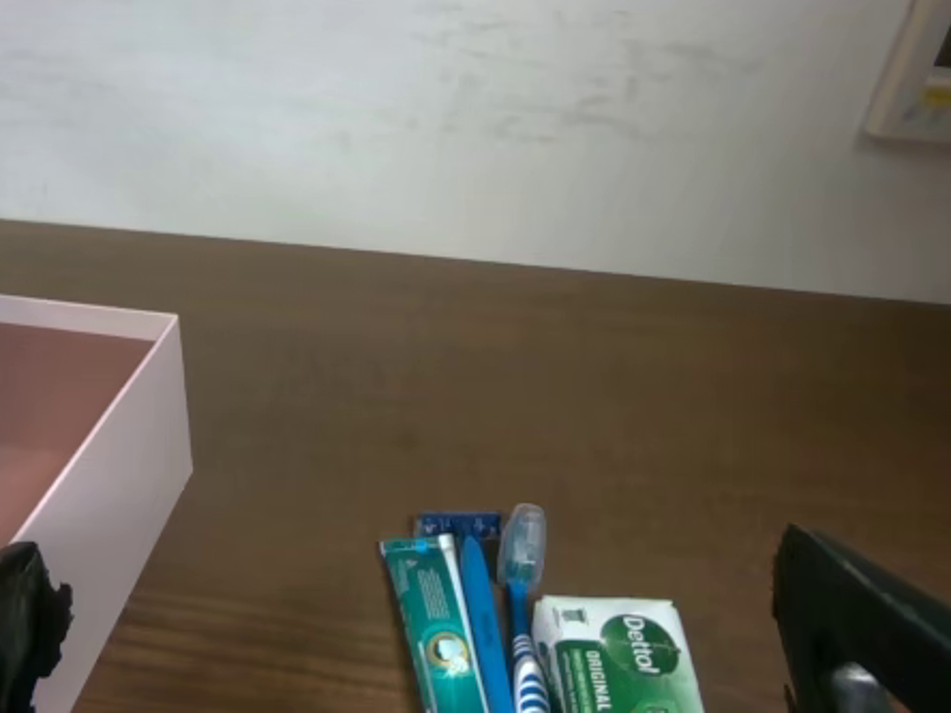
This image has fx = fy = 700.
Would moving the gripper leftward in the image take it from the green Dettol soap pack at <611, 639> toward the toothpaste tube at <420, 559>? yes
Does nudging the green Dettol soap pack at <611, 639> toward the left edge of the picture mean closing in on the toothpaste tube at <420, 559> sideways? yes
